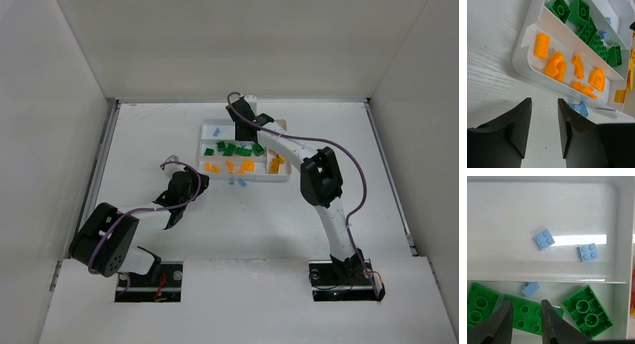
The depth at the stray light blue brick @ column 531, row 289 is 21 centimetres.
The depth at point column 496, row 328 is 9 centimetres.
The depth at point column 634, row 308 is 20 centimetres.
The depth at point column 590, row 214 is 22 centimetres.
The depth at point column 558, row 181 is 22 centimetres.
The depth at point column 606, row 248 is 22 centimetres.
In camera coordinates, point column 626, row 288 has a depth of 19 centimetres.
The estimated depth of point column 486, row 282 from the camera is 22 centimetres.
